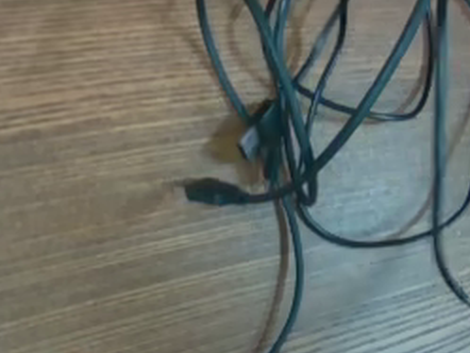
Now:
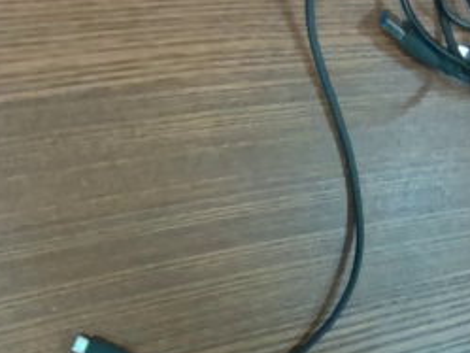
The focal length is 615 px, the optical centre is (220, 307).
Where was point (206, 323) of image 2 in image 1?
out of view
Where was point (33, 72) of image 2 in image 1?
out of view
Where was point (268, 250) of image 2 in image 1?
[208, 280]
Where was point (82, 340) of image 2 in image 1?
out of view
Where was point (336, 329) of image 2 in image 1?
out of view
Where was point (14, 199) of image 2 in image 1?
out of view
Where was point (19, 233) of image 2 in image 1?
out of view
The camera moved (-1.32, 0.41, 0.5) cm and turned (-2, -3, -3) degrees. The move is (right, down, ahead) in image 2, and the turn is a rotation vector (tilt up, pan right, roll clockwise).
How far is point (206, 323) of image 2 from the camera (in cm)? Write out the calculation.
Same point in image 1: out of view, so can't triangulate
Depth: about 29.9 cm
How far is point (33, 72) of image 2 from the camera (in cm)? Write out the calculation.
Same point in image 1: out of view, so can't triangulate
Depth: about 25.5 cm
